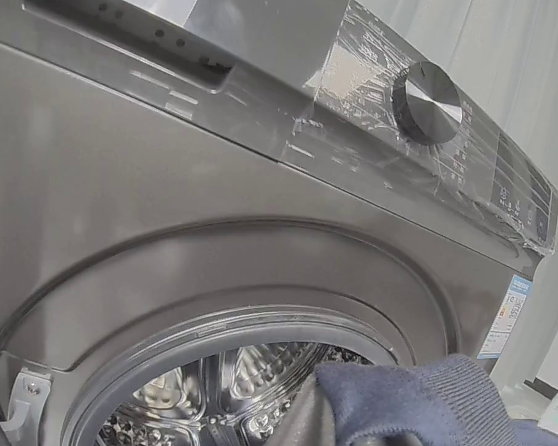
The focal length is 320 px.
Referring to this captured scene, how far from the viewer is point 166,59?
0.516 feet

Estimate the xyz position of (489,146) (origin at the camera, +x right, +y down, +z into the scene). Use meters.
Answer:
(0.196, -0.072, 0.252)

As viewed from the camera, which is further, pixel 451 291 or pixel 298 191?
pixel 451 291

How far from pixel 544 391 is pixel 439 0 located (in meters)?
2.63

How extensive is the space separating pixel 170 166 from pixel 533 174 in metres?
0.37

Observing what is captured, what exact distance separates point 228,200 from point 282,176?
0.04 metres

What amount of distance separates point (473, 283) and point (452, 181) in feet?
0.41

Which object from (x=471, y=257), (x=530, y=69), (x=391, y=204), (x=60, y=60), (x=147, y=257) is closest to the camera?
(x=60, y=60)

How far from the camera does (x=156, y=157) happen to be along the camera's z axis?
6.68 inches

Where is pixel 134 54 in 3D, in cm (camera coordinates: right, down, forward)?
(-7.9, -8.7, 15.2)

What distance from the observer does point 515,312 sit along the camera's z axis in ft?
1.12

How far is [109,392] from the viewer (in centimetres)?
19.5

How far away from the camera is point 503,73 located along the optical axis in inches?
39.23

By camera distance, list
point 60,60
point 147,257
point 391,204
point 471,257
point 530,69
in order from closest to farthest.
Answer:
point 60,60 < point 147,257 < point 391,204 < point 471,257 < point 530,69

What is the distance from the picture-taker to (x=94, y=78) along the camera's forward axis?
148mm

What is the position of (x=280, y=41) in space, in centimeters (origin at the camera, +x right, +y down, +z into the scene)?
(-0.2, -10.3, 16.6)

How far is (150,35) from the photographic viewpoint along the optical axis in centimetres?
15.1

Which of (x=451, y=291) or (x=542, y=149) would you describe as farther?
(x=542, y=149)

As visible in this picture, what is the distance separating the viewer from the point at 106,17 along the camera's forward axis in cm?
14.1

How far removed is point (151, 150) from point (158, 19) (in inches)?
2.70

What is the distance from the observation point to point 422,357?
11.79 inches

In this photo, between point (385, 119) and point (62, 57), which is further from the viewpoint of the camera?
point (385, 119)

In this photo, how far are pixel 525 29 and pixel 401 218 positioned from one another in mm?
1519
